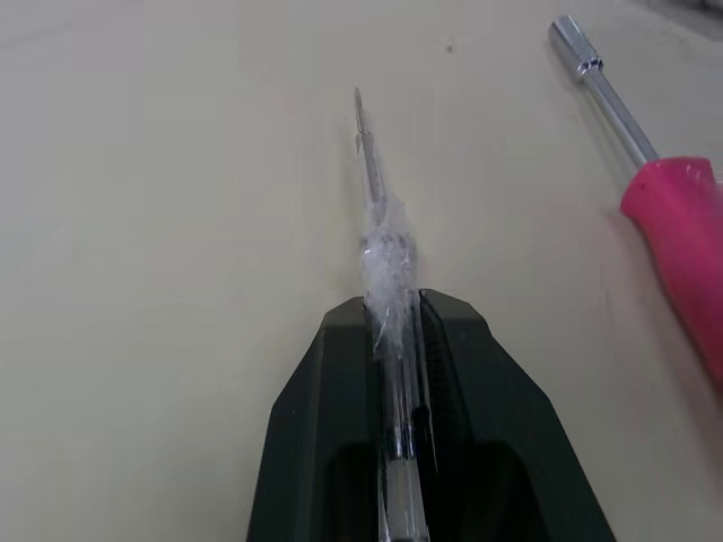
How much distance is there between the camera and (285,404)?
66 mm

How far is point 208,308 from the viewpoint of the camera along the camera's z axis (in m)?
0.107

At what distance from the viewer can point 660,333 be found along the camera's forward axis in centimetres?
10.7

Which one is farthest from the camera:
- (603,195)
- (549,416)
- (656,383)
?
(603,195)

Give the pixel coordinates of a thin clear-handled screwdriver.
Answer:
(374, 192)

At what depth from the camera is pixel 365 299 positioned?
0.091 meters

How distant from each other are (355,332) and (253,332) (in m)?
0.037

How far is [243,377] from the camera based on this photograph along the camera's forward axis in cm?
9.7

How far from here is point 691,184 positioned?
0.111 m

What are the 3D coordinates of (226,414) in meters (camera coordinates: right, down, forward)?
(-0.028, 0.030, 0.092)

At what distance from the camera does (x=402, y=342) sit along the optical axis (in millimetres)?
83

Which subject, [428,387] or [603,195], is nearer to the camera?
[428,387]

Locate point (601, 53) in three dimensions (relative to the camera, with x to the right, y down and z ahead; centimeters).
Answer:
(9.5, -8.6, 17.0)

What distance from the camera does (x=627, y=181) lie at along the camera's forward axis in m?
0.134

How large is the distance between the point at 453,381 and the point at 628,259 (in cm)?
8.3

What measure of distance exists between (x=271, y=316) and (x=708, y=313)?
0.328 ft

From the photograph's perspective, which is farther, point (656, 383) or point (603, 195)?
point (603, 195)
